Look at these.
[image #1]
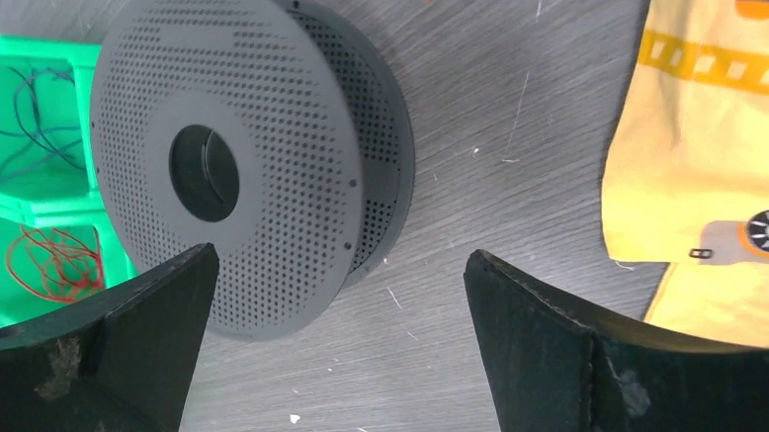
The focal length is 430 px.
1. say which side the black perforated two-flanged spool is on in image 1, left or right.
left
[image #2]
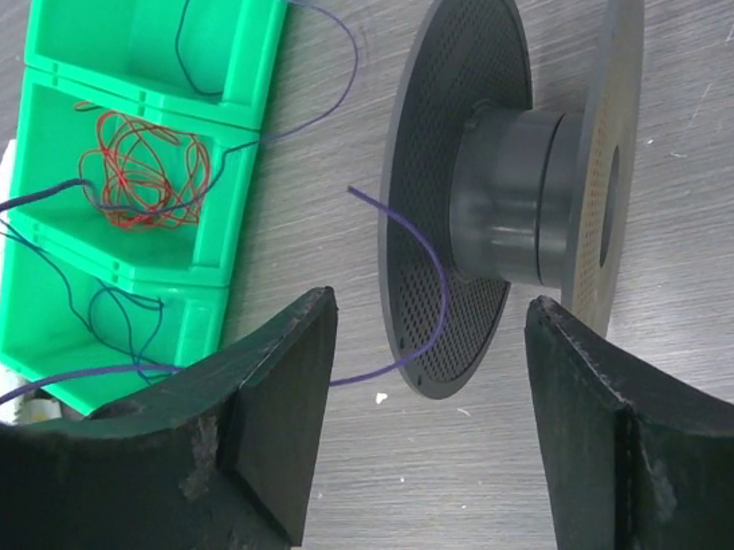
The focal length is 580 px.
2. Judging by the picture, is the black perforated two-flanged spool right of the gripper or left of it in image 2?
right
